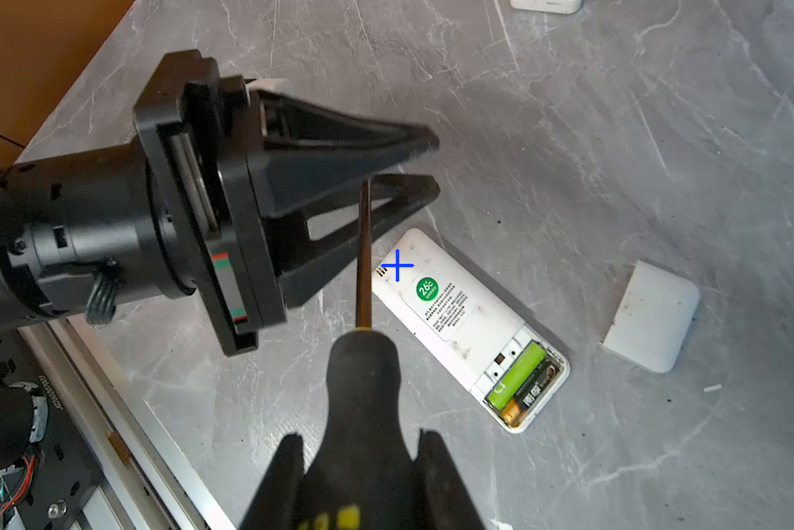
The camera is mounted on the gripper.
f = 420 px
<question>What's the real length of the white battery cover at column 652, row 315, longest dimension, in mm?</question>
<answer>It's 53 millimeters long.</answer>
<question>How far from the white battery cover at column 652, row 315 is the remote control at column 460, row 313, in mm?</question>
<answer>Straight line: 106 millimeters.</answer>
